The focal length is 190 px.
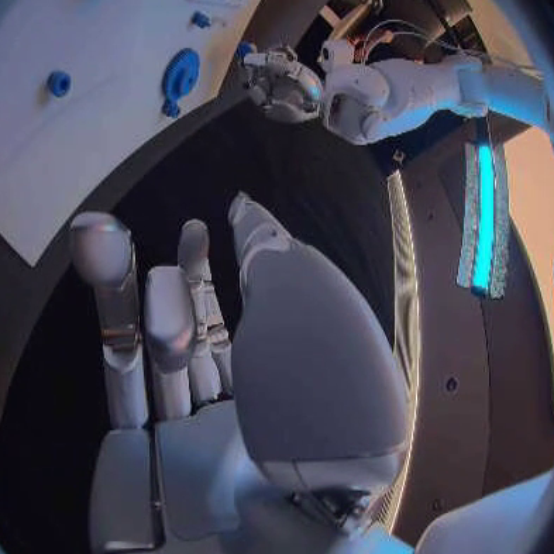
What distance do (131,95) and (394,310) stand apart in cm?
182.2

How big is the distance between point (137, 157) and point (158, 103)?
0.09m

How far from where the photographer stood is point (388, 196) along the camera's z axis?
2130 mm

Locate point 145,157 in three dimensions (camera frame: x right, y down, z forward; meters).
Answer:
(-0.215, -0.167, 0.248)

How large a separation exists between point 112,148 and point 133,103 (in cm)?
4.9

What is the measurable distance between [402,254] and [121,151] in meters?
2.04

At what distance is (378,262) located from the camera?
57.81 inches

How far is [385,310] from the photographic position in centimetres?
136.9

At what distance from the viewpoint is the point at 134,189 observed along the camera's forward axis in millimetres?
258

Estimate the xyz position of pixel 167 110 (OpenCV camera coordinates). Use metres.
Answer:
(-0.142, -0.185, 0.193)

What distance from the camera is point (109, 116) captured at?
0.377 feet

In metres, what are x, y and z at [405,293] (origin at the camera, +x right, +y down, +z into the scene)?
(1.104, 0.103, 1.444)

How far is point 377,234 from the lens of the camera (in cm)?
158.3

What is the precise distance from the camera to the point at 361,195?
1598 millimetres

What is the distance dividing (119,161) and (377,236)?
5.870ft

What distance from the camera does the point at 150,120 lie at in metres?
0.18

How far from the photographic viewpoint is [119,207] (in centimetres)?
23.7
